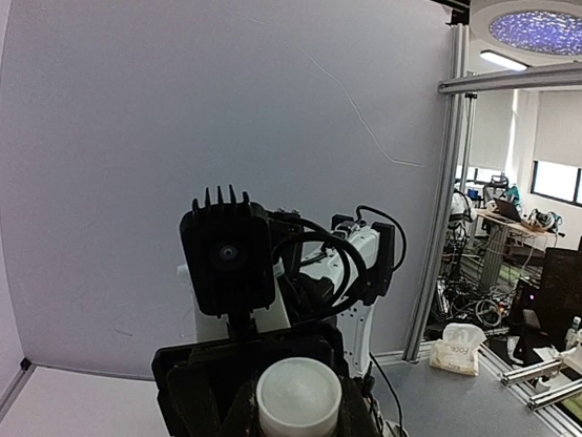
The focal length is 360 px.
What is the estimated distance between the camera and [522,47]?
9.174 ft

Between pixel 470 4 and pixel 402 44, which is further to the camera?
pixel 470 4

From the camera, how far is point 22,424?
0.52 m

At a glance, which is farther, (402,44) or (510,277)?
(510,277)

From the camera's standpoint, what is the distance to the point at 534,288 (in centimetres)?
219.8

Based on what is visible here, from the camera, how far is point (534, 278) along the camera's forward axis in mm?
2587

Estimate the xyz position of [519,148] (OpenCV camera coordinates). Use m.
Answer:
(3.613, -1.097, 4.806)

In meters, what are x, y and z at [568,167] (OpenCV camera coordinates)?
(4.139, -0.746, 4.192)

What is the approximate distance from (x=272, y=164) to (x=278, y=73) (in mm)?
191

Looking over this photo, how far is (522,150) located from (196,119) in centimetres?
574.6

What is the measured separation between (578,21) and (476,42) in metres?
1.61

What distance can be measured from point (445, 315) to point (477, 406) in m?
2.00

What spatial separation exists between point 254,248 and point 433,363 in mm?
934

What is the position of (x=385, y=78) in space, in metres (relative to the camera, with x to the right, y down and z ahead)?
(0.208, -0.311, 0.735)

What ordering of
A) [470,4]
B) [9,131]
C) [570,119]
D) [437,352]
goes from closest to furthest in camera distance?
[9,131]
[437,352]
[470,4]
[570,119]

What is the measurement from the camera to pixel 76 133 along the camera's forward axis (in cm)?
64.1

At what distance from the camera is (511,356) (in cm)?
184.6

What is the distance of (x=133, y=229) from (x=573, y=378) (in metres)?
1.26

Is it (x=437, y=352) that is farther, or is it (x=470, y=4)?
(x=470, y=4)

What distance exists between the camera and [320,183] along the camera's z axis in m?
0.77

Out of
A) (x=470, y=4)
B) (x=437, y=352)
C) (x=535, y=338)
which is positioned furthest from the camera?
(x=470, y=4)

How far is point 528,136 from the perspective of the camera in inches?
188.48

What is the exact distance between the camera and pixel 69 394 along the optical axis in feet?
2.12
